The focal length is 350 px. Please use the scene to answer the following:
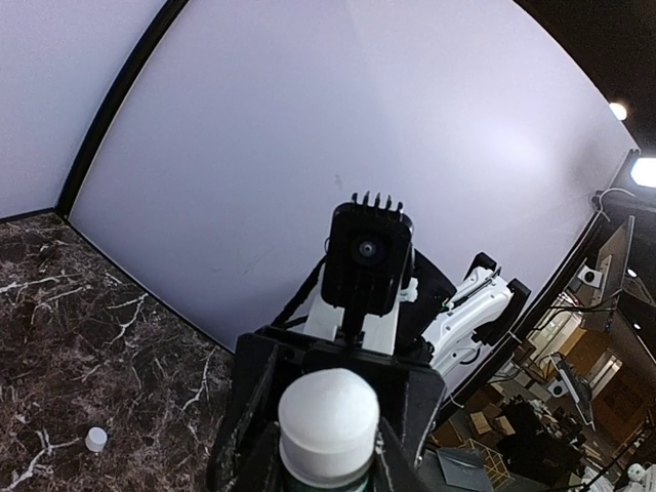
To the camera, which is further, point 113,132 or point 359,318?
point 113,132

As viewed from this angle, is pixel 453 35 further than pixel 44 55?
Yes

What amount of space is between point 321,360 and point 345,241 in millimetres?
58

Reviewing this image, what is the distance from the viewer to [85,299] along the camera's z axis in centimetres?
50.5

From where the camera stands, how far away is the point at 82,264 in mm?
568

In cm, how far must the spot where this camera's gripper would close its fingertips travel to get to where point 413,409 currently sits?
5.9

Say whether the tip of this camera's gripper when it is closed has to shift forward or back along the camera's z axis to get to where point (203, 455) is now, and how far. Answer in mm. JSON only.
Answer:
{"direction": "back", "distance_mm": 17}

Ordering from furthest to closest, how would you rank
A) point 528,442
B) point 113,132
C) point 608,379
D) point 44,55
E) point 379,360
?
point 608,379, point 528,442, point 113,132, point 44,55, point 379,360

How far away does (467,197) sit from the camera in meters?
0.640

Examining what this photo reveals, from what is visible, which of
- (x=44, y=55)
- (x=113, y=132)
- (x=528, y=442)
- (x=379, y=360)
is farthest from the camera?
(x=528, y=442)

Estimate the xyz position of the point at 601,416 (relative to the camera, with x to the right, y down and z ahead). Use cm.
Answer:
(366.4, 219.7, 317.6)

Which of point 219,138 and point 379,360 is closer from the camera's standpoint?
point 379,360

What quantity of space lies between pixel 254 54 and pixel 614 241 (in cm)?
83.4

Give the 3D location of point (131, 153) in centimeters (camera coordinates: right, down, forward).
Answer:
(-40.3, -20.2, 66.5)

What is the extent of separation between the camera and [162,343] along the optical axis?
1.830 ft

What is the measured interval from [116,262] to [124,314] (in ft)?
0.738

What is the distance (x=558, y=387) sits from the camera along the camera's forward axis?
69.0cm

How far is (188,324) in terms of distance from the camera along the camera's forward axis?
2.151ft

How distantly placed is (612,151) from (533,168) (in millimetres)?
239

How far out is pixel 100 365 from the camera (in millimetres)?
425

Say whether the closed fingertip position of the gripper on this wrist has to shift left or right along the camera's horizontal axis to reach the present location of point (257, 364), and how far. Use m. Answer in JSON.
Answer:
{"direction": "left", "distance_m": 0.030}

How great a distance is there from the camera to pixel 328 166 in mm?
647

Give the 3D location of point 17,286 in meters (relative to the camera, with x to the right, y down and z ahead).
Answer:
(-0.472, 0.061, 0.408)

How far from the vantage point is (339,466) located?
0.064 m

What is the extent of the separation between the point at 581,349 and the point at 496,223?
454.5cm

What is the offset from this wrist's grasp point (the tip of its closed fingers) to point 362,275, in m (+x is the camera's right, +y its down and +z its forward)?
(0.017, -0.041, 0.067)

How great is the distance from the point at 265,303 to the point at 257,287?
39 millimetres
